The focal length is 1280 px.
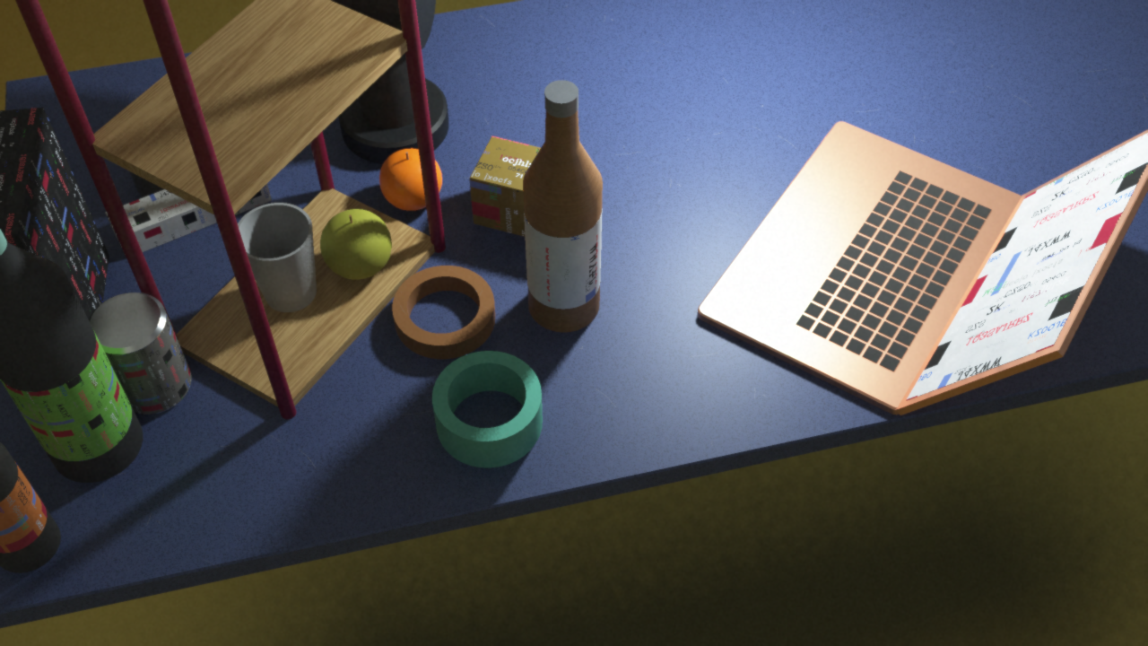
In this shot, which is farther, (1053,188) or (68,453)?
(1053,188)

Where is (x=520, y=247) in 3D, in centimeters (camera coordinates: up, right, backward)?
(8.4, -5.9, -140.9)

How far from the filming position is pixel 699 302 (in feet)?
4.465

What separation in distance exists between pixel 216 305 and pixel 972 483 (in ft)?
3.821

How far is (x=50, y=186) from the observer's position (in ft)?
4.026

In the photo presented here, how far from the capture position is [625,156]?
149.3 cm

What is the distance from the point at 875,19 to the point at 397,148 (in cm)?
64.7

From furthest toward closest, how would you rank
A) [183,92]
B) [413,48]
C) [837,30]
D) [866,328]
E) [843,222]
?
[837,30], [843,222], [866,328], [413,48], [183,92]

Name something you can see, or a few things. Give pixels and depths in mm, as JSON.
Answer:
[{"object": "laptop", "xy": [924, 268], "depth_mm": 1372}, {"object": "bottle", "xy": [562, 220], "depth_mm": 1198}]

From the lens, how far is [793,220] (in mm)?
1416

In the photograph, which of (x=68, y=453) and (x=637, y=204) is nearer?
(x=68, y=453)

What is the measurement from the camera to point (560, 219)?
1197mm

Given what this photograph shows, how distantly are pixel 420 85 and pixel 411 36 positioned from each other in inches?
2.37

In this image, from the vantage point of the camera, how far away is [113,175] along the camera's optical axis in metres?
1.476

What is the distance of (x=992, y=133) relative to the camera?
151.6cm

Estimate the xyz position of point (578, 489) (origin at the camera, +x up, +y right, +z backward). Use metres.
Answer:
(-0.160, 0.004, -1.224)

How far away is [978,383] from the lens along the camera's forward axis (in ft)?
3.836

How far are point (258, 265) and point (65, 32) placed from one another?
61.42 inches
